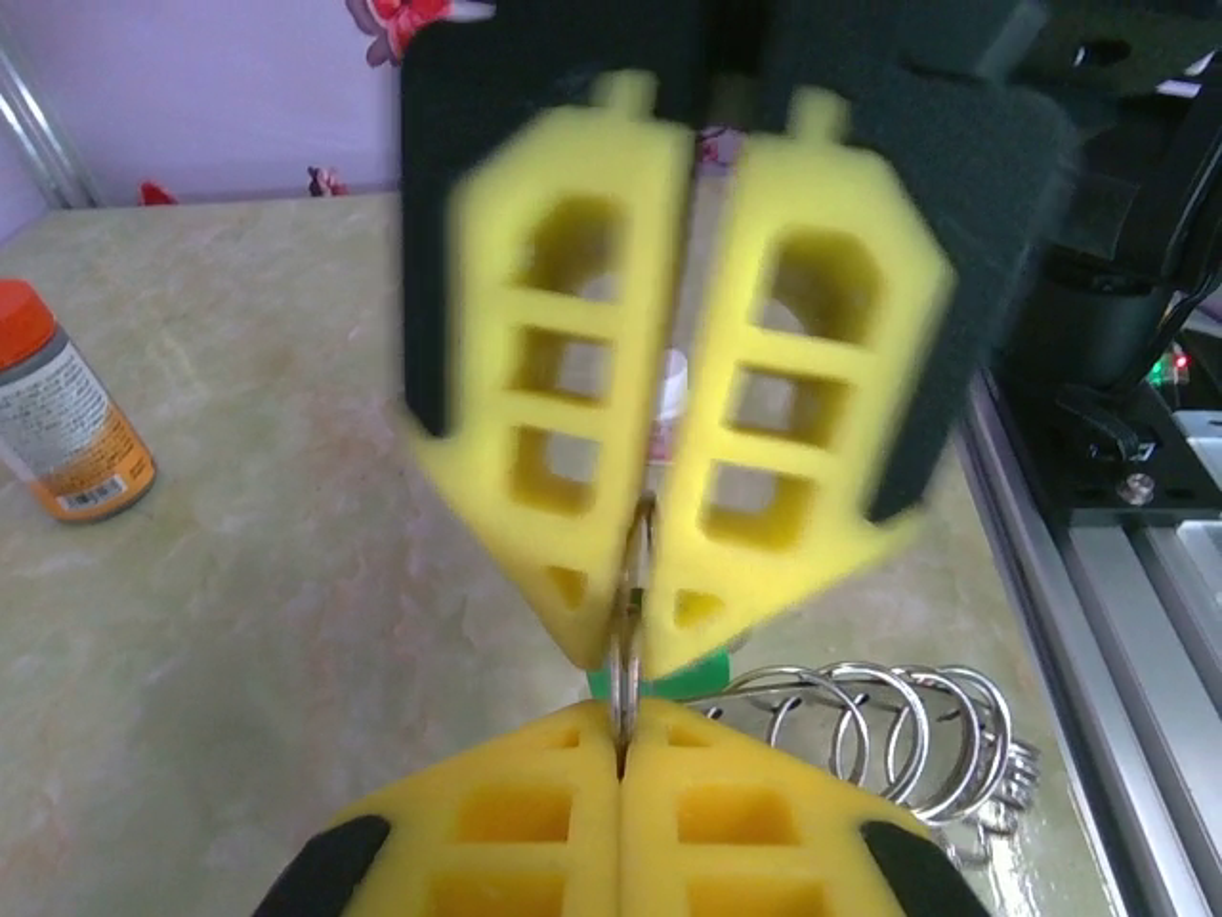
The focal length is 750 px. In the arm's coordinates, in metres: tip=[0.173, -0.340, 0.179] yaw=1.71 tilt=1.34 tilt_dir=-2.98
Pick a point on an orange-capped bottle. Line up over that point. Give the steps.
Orange-capped bottle: at (69, 444)
Spot straight below the gripper: (619, 692)
Error right in the image ≈ -0.267 m
Error up in the image ≈ 0.202 m
Image right, in the arm's axes = (cos(yaw), sin(yaw)) = (cos(1.71), sin(1.71)) = (-0.139, 0.990)
Image up, in the arm's axes = (-sin(yaw), cos(yaw)) = (-0.990, -0.139)
Move = error right × image right + error up × image up = -0.267 × (-0.139, 0.990) + 0.202 × (-0.990, -0.139) = (-0.163, -0.292) m
Goal = tip + move = (0.173, -0.340) + (-0.163, -0.292) = (0.010, -0.632) m
Distance to move = √((-0.163)² + (-0.292)²) = 0.334 m
Lined up already (within 0.02 m)? 0.334 ≥ 0.02, so no
